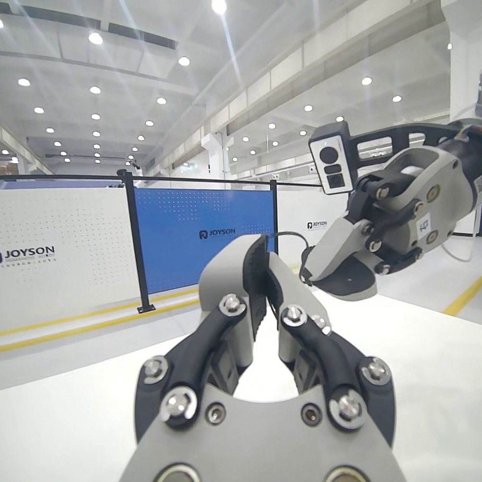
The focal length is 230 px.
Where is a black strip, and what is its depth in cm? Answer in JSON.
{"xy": [128, 180], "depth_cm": 170.2}
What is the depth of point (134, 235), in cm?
185.4
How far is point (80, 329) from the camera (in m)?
1.71
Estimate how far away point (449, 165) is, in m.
0.14
